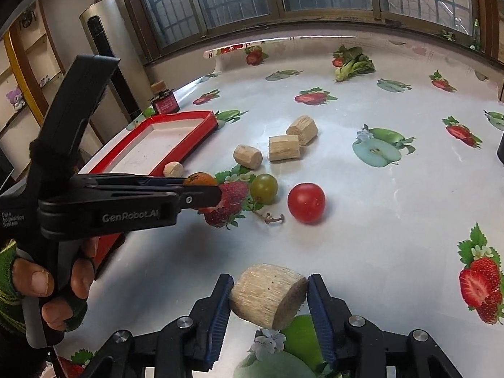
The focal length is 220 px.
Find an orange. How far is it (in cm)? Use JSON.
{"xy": [199, 178], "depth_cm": 18.4}
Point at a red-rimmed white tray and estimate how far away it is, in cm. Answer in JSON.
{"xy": [171, 134], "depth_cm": 36.1}
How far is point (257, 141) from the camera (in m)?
0.28
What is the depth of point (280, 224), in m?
0.20
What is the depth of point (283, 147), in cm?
23.2
